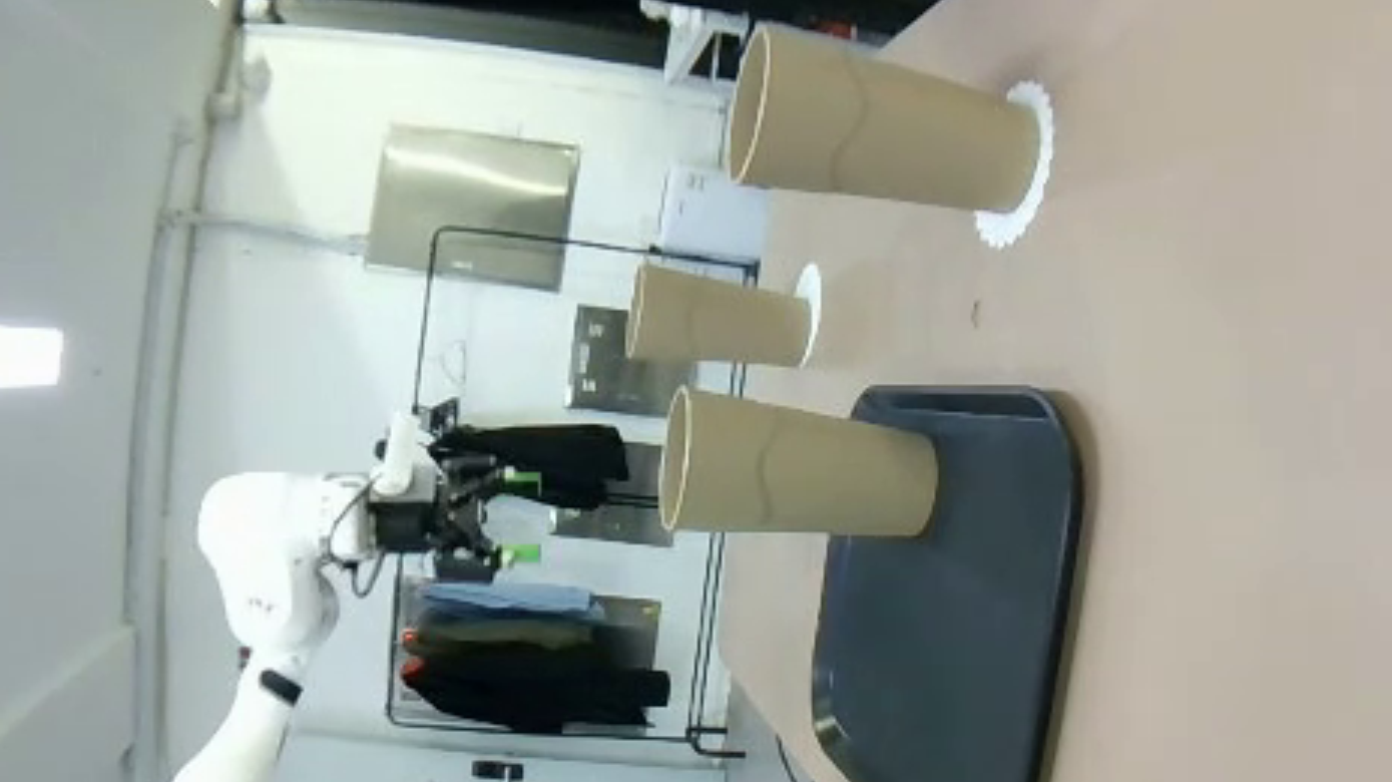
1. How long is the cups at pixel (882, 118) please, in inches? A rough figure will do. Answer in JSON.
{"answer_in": 7}
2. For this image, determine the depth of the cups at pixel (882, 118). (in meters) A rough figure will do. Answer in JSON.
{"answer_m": 0.53}
